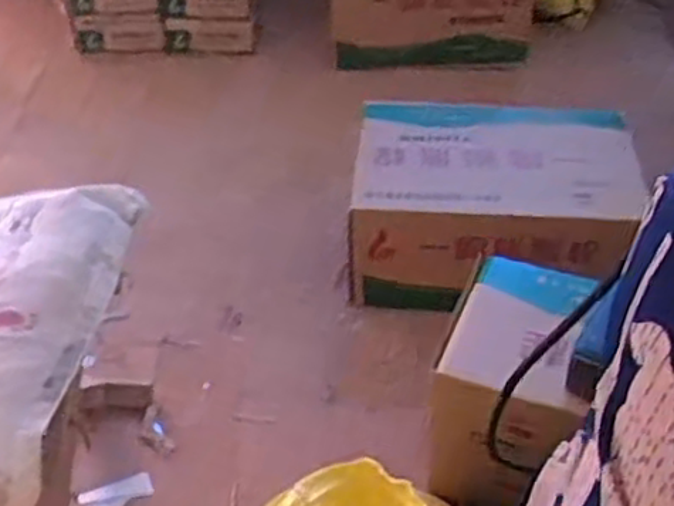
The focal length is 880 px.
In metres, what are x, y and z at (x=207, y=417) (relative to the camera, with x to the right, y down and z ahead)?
(-0.165, 0.209, 1.124)

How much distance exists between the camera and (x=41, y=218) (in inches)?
36.40

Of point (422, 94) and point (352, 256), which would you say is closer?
point (352, 256)

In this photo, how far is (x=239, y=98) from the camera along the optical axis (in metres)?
2.026

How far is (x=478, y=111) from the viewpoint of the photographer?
1.379 metres

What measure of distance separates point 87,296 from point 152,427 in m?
0.277

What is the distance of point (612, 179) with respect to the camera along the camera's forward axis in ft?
3.979

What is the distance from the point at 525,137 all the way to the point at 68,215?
698 mm

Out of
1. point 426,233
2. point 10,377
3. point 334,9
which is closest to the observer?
point 10,377

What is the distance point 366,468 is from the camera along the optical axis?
738 millimetres

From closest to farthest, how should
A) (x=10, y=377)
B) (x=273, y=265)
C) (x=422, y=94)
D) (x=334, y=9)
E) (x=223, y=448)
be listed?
(x=10, y=377)
(x=223, y=448)
(x=273, y=265)
(x=334, y=9)
(x=422, y=94)

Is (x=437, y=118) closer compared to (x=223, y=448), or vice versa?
(x=223, y=448)

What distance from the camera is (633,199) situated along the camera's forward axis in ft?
3.884

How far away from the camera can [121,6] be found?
6.204 ft

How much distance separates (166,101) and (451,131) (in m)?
0.945

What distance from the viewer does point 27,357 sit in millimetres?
796

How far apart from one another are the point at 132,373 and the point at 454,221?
47.3 centimetres

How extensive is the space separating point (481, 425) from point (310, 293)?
544 millimetres

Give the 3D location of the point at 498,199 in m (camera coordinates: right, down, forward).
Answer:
(0.219, -0.072, 1.190)

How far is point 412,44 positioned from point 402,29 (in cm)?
5.1

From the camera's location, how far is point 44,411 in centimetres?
77.3

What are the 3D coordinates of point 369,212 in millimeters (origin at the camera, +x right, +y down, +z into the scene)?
(43, -54, 1169)

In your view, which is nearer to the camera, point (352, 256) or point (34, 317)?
point (34, 317)
